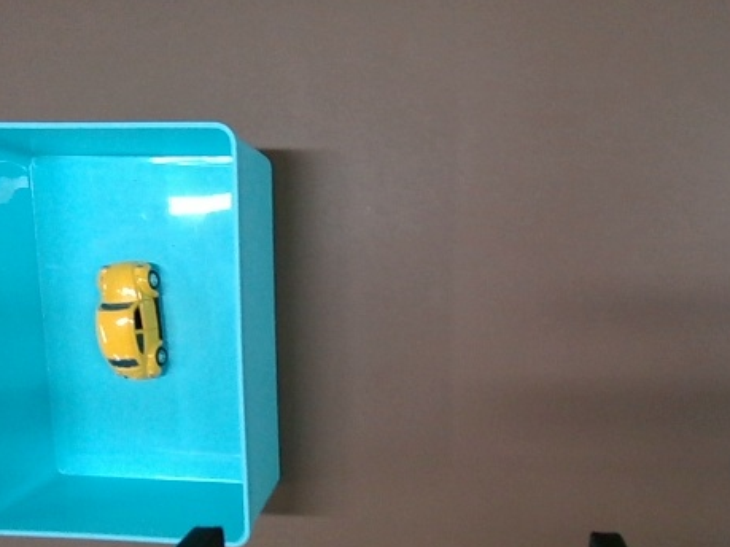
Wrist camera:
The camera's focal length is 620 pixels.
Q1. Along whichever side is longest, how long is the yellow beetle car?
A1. 0.104 meters

